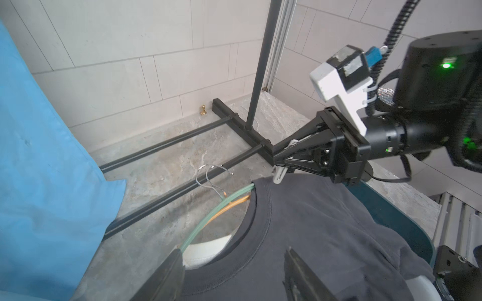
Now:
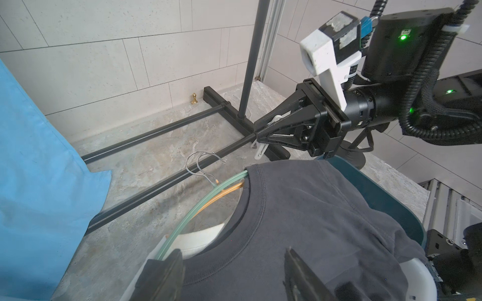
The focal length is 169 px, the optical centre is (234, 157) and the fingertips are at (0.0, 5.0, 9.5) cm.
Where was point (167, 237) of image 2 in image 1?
[178, 247]
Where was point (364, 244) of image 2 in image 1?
[369, 260]
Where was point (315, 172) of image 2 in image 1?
[319, 186]
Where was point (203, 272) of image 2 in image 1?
[211, 281]
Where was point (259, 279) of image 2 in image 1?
[264, 291]
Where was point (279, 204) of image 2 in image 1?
[285, 217]
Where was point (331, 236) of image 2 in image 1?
[336, 251]
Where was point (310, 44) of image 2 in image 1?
[316, 74]
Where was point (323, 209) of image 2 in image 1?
[328, 224]
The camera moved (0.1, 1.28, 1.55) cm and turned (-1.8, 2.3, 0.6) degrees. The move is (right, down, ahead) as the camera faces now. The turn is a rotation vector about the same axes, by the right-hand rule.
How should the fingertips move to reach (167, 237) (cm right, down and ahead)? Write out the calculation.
Match in image 1: (178, 247)
Lens distortion: small
Without the rotation = (178, 247) rotated by (1.8, -2.3, -0.6) degrees = (172, 242)
Shift in x = 172 - 167 = 5 px, too small to triangulate
Depth by eye ≈ 20.7 cm
Right of the camera ≈ -8.2 cm
Down from the camera ≈ 9.2 cm
From the fingertips = (right, down, depth) - fingertips = (-8.2, 9.2, 20.7) - (0.0, 5.0, 9.5) = (-8.2, 4.2, 11.2) cm
Between the fingers? no
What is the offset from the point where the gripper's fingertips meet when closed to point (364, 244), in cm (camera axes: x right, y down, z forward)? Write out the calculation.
Match in image 1: (369, 260)
Lens distortion: small
Without the rotation = (369, 260) rotated by (1.8, -2.3, -0.6) degrees = (357, 249)
Shift in x = 357 - 364 = -7 px, too small to triangulate
Depth by eye ≈ 24.9 cm
Right of the camera ≈ 19.3 cm
Down from the camera ≈ 12.0 cm
From the fingertips = (right, down, depth) - fingertips = (19.3, 12.0, 24.9) - (0.0, 5.0, 9.5) = (19.3, 7.0, 15.4) cm
Between the fingers? no
